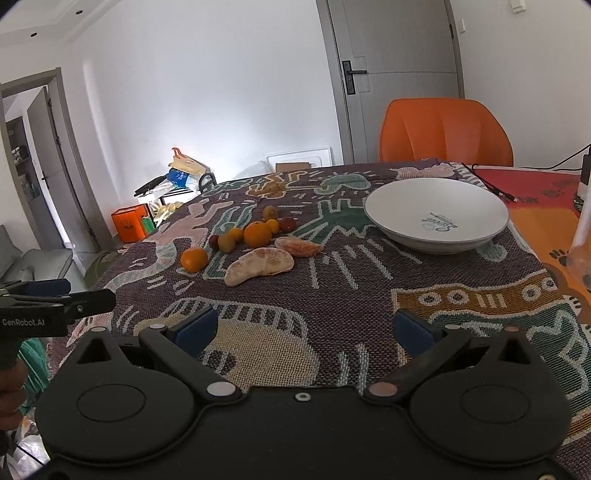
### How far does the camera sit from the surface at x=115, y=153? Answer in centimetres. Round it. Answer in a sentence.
From the lens, the surface at x=115, y=153 is about 210cm away.

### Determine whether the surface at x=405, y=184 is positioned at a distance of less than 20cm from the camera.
No.

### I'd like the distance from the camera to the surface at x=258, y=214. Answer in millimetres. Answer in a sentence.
Along the camera's viewing axis, the surface at x=258, y=214 is 497mm out.

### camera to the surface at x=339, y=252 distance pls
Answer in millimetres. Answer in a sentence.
Measured from the camera, the surface at x=339, y=252 is 349mm away.

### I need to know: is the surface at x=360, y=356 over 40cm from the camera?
No.

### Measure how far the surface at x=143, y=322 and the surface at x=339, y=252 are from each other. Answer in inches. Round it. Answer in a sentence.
In the real scene, the surface at x=143, y=322 and the surface at x=339, y=252 are separated by 10in, point to point.

